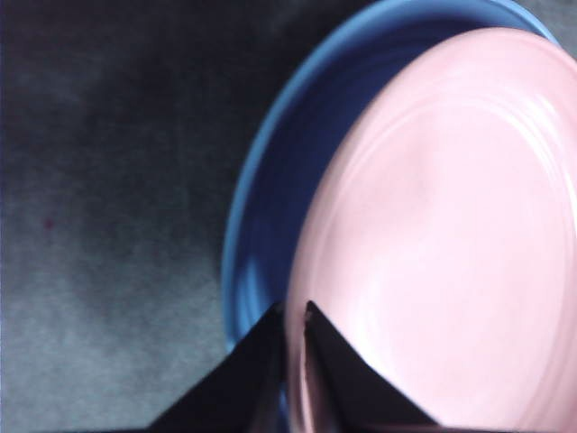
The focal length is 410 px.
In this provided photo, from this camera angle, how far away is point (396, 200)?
6.29 inches

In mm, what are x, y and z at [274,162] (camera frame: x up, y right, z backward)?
(20, -8, -151)

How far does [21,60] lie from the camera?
110mm

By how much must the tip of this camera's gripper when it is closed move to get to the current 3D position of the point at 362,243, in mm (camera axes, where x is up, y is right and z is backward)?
(20, 24, -30)

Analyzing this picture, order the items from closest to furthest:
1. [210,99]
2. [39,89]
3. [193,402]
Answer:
[193,402]
[39,89]
[210,99]

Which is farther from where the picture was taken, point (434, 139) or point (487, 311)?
point (487, 311)

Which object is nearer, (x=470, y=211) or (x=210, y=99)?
(x=210, y=99)

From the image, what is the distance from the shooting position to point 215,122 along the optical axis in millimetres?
137

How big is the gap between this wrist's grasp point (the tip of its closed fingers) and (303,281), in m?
0.013

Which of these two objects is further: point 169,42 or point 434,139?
point 434,139

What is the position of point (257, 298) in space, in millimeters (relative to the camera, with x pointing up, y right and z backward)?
(-30, -14, -151)

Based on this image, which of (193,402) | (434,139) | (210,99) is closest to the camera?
(193,402)

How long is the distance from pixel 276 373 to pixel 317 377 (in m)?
0.011

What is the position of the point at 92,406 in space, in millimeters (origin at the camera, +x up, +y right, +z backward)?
(-62, -66, -134)

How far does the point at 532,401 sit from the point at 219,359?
0.154 m

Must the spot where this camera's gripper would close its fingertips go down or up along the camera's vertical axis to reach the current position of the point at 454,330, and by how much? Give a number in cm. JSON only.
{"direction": "down", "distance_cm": 1.9}

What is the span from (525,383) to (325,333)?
0.152m

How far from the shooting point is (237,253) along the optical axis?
0.147 m

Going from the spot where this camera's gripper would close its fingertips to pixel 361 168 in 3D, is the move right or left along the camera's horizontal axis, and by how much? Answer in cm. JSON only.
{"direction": "right", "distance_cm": 2.4}

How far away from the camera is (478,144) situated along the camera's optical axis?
0.570ft

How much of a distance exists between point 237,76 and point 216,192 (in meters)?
0.040

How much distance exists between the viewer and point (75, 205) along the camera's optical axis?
12.2cm

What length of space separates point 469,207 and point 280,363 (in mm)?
114

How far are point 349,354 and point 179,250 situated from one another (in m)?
0.073

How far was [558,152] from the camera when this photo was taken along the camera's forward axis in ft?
0.630

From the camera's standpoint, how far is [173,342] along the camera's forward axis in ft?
0.469

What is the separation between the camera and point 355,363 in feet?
0.282
